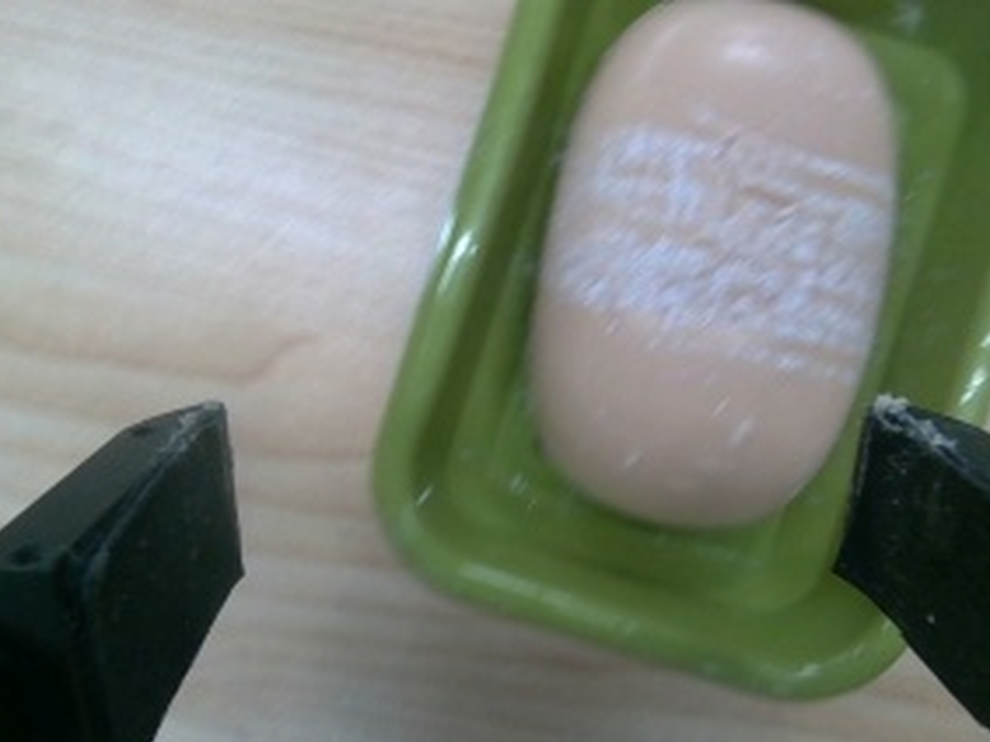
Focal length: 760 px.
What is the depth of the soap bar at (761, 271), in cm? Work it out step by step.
Physical size ≈ 5.2 cm
Edge pixels: (552, 229), (878, 295)
Size in pixels = sqrt((878 - 552)^2 + (295 - 229)^2) = 333 px
Distance = focal length * physical size / size in pixels = 760 * 5.2 / 333 = 11.9 cm
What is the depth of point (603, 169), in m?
0.118
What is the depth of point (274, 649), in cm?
16.0
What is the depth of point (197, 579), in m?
0.087
